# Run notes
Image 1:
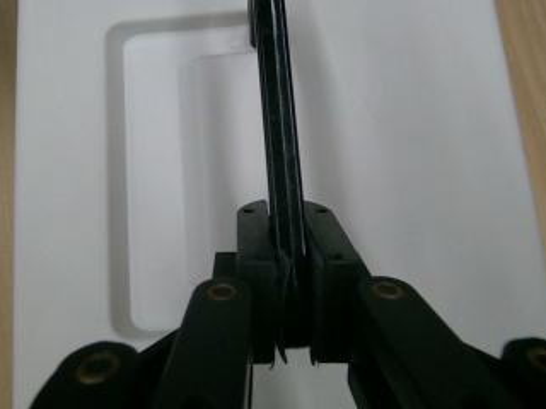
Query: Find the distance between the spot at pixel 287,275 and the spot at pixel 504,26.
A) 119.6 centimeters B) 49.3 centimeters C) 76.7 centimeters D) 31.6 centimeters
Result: D)
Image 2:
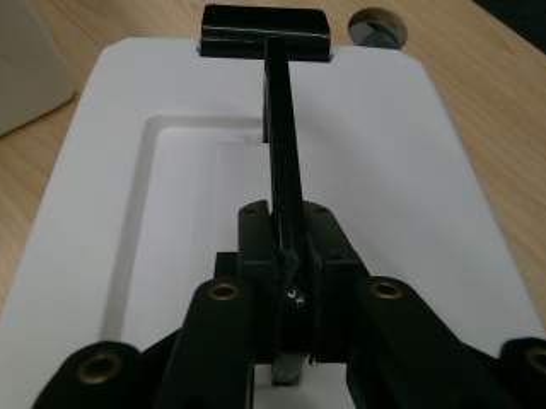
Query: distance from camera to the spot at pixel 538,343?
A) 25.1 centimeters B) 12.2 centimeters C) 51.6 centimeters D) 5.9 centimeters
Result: D)
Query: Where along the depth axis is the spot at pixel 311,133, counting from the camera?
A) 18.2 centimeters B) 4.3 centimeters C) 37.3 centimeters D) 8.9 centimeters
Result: A)
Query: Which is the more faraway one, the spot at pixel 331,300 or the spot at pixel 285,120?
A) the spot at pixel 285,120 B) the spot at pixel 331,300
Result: A)
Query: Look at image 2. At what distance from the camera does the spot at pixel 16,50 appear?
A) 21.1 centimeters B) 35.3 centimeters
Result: A)
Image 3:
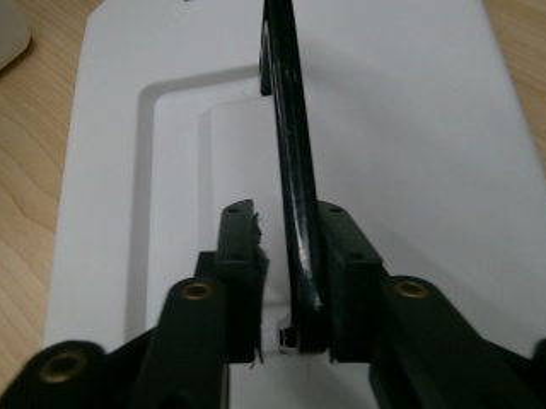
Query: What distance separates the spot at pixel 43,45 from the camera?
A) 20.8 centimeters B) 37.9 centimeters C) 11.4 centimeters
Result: A)
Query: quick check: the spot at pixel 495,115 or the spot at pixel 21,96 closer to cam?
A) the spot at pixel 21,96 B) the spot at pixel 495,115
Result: B)
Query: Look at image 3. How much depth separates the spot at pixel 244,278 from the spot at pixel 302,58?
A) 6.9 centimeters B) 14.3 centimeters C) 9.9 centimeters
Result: C)
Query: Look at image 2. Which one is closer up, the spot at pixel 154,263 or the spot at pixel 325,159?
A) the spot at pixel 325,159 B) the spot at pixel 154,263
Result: B)
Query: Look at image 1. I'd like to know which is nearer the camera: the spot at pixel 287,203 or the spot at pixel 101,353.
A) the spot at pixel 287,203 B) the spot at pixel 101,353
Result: B)
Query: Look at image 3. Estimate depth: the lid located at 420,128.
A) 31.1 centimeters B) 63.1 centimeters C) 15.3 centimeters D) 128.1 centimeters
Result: C)
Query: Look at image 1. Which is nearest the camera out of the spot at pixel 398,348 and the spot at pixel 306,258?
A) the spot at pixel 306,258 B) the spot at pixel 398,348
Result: B)
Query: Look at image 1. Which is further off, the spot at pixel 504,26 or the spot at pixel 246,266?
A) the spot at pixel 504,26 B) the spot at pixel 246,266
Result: A)
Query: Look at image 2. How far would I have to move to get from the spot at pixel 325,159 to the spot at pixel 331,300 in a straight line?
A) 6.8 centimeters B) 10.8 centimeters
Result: B)
